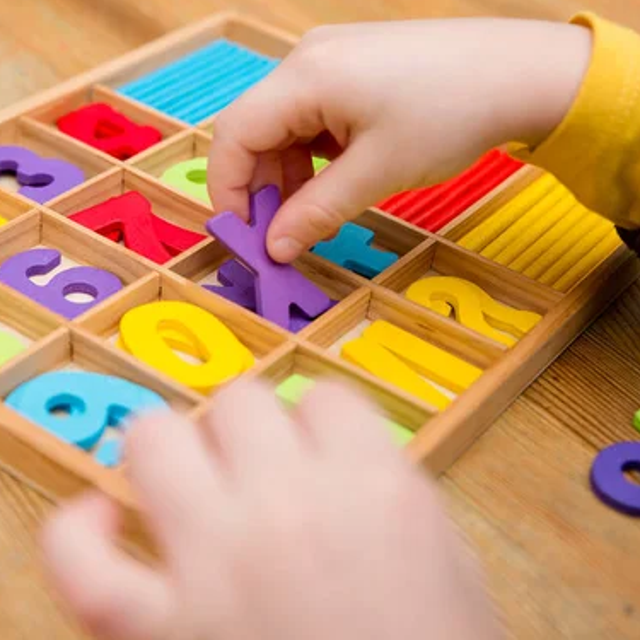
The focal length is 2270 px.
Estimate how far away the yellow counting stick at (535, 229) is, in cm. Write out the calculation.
Edge pixels: (492, 260), (569, 195)
Real size ≈ 2.6 cm
Size in the image = √((569 - 492)² + (260 - 195)²) = 101 px
Depth = focal length · real size / size in the image = 2270 · 2.6 / 101 = 58.4 cm
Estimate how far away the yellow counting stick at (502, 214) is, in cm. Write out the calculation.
Edge pixels: (465, 248), (552, 180)
Real size ≈ 2.9 cm
Size in the image = √((552 - 465)² + (248 - 180)²) = 110 px
Depth = focal length · real size / size in the image = 2270 · 2.9 / 110 = 59.8 cm
